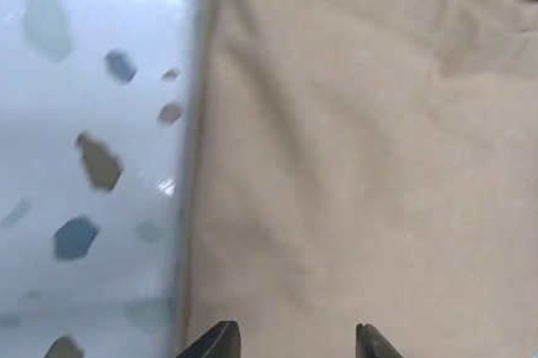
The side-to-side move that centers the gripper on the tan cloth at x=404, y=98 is 5 centimeters to the right.
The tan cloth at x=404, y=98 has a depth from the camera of 22 centimeters.
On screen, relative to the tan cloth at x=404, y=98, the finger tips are lower.
